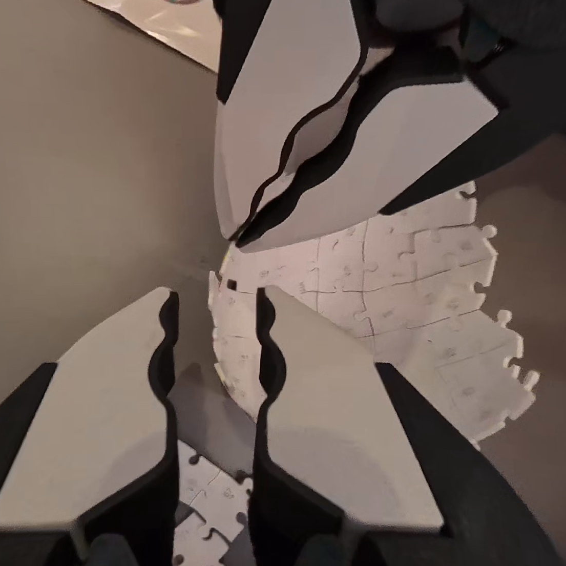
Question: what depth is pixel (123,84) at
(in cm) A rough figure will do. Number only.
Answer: 23

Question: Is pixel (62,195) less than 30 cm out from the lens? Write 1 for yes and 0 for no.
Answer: 1

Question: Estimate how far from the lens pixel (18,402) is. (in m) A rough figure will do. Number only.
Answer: 0.07

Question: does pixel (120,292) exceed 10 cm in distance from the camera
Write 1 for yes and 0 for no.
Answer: 1

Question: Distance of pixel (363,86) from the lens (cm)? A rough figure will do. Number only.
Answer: 13

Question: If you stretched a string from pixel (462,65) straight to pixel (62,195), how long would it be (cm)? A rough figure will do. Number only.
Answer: 19

